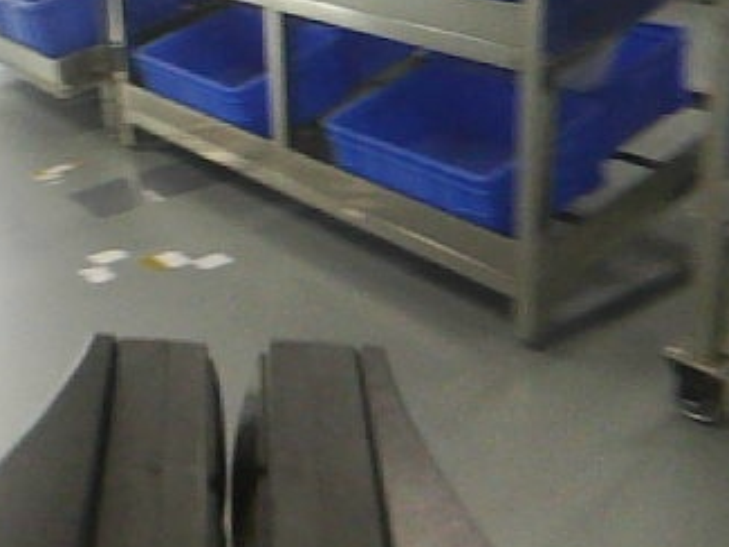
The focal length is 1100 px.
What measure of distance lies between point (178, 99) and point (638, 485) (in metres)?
1.462

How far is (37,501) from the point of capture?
8.4 cm

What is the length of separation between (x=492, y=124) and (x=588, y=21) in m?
0.472

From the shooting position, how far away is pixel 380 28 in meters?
1.953

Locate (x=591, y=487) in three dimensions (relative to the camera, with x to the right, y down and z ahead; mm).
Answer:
(297, 283, 1586)

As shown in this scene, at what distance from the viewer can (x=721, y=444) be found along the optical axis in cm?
167.1

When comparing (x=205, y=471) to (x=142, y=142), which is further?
(x=142, y=142)

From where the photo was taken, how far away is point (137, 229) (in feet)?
7.493

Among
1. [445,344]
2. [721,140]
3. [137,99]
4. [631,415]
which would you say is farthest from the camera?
[137,99]

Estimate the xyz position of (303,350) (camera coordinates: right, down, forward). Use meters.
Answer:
(-0.006, 0.007, 0.108)

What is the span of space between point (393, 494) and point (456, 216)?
1940mm

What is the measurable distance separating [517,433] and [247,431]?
161.8 centimetres

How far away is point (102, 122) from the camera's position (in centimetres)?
291.7

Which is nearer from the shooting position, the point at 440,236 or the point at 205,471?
the point at 205,471

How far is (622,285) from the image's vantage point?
2.066 m

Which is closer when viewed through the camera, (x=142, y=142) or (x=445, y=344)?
(x=445, y=344)

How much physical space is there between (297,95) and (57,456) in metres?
2.292

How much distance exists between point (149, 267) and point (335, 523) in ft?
6.839

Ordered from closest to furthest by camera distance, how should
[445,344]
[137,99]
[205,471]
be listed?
[205,471] < [445,344] < [137,99]

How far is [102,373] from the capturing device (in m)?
0.102

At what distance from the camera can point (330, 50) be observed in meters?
2.440

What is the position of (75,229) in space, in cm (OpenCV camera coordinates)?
(-60.8, -8.9, 228.9)

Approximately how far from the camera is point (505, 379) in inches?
71.10
